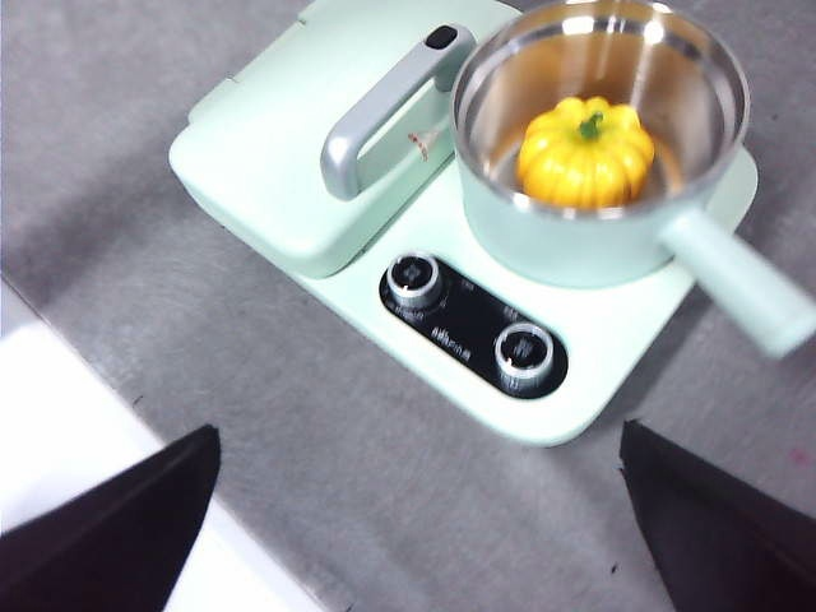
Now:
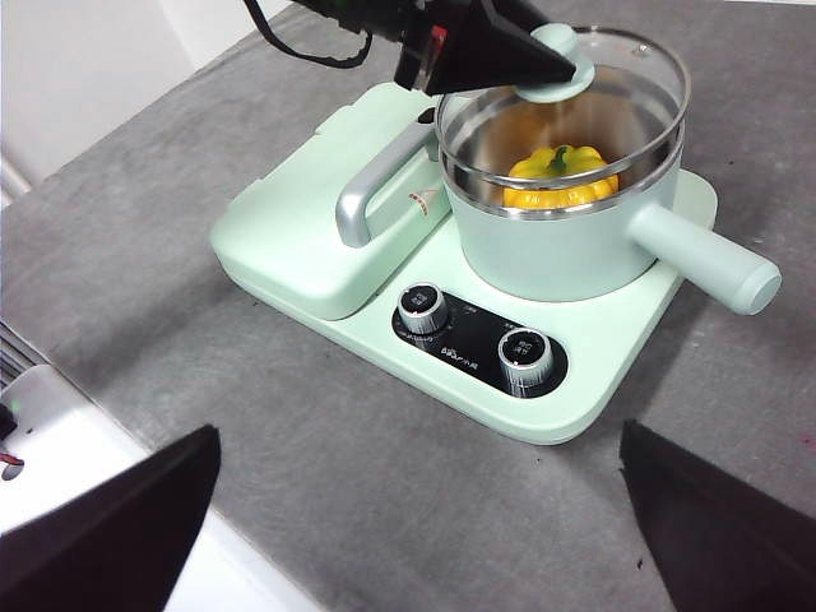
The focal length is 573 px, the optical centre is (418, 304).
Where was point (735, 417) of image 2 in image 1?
[728, 424]
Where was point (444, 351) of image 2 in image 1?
[435, 331]
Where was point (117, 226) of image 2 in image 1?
[63, 102]
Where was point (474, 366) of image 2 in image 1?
[467, 355]
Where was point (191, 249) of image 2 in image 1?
[150, 145]
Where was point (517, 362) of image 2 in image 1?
[513, 362]
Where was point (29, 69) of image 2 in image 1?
out of view
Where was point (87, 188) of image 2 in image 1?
[25, 45]
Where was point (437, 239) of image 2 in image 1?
[437, 187]
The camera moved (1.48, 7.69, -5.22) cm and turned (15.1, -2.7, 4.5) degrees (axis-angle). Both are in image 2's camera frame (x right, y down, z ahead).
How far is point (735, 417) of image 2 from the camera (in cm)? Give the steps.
Same point in image 1: (728, 424)
Lens distortion: small
With the camera's turn undone = (728, 424) rotated by (-15.1, 2.7, -4.5) degrees = (811, 571)
Parallax in y = 571 − 417 = 154 px
Pixels from centre = 571 − 304 = 267 px
Depth = (focal length × move down − pixels from centre × move ahead) ÷ parallax = (573 × 7.69 − 267 × (-5.22)) ÷ 154 = (4406.37 − (-1393.74)) ÷ 154 = 5800.11 ÷ 154 = 37.7 cm
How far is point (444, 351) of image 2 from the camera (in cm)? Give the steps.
Same point in image 1: (435, 331)
Lens distortion: small
With the camera's turn undone = (435, 331) rotated by (-15.1, 2.7, -4.5) degrees = (472, 485)
Parallax in y = 485 − 351 = 134 px
Pixels from centre = 485 − 304 = 181 px
Depth = (focal length × move down − pixels from centre × move ahead) ÷ parallax = (573 × 7.69 − 181 × (-5.22)) ÷ 134 = (4406.37 − (-944.82)) ÷ 134 = 5351.19 ÷ 134 = 39.9 cm
